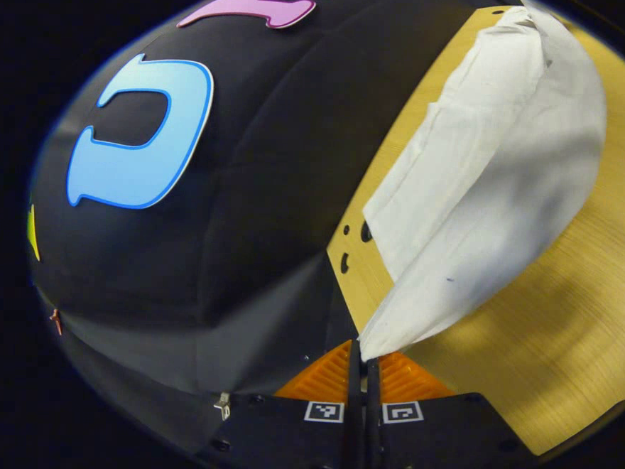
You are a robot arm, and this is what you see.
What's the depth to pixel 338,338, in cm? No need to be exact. 55 centimeters.
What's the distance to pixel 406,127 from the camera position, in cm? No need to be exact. 39 centimeters.
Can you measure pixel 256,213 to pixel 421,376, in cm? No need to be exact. 42 centimeters.
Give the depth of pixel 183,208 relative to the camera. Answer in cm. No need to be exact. 37 centimeters.
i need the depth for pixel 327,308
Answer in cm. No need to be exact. 57 centimeters.
